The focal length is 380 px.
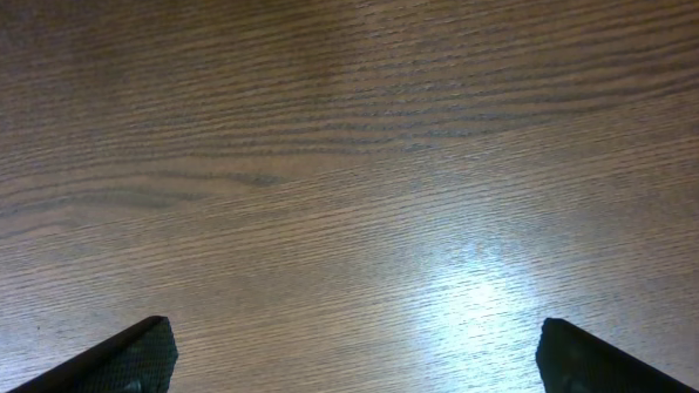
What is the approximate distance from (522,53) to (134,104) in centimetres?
17.7

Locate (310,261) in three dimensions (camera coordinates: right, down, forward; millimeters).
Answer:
(-20, 33, 195)

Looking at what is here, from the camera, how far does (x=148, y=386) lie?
85 millimetres

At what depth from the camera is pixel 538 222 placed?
196mm

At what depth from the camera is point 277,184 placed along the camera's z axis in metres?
0.184

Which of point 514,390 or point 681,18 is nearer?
point 681,18

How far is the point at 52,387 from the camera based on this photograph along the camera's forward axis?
6.1 centimetres

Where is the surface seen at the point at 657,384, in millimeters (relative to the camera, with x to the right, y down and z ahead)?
(50, 30, 61)

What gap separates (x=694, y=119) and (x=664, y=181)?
3.2 cm

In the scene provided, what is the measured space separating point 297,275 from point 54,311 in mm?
127

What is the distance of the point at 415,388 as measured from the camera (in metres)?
0.220

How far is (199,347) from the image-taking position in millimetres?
206

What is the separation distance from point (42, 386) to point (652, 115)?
0.796 ft

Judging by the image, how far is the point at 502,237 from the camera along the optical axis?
19.7 centimetres

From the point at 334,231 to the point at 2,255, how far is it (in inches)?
6.44

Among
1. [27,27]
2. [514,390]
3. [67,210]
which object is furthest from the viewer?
[514,390]

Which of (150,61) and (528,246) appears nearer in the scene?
(150,61)

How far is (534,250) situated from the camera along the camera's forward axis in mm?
200

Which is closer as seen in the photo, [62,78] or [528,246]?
[62,78]

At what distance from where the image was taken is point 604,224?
0.649 ft

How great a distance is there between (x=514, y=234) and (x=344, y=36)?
129 millimetres

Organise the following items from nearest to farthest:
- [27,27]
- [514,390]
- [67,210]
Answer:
[27,27] < [67,210] < [514,390]

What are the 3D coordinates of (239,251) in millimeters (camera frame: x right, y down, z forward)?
(-55, 28, 192)
